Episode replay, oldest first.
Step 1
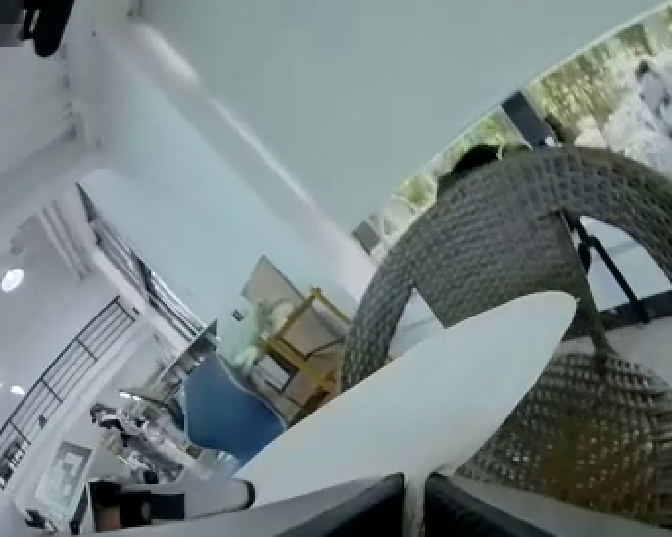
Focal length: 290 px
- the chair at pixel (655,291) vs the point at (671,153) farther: the chair at pixel (655,291)
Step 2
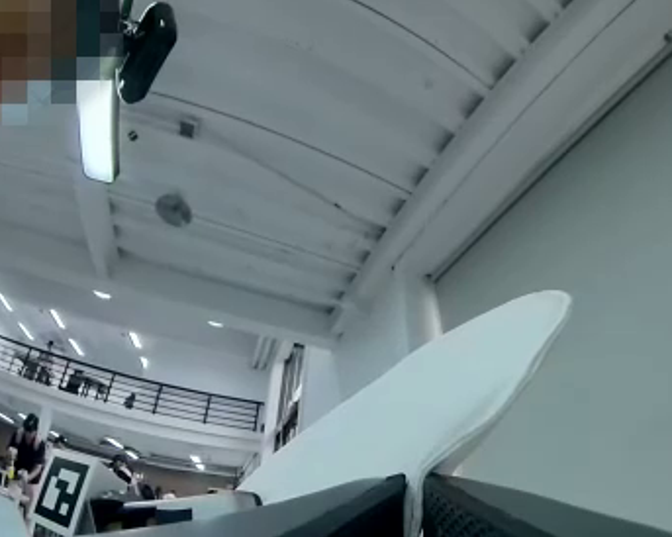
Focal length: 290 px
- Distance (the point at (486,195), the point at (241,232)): 146.5 centimetres
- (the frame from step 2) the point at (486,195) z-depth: 126.5 centimetres
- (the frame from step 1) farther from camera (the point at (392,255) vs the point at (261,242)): the point at (261,242)
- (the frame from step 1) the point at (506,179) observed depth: 36.4 centimetres
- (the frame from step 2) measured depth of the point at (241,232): 196.6 centimetres
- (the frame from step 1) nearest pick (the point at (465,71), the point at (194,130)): the point at (465,71)
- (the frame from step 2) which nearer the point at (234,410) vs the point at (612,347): the point at (612,347)
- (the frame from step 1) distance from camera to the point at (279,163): 139.9 centimetres
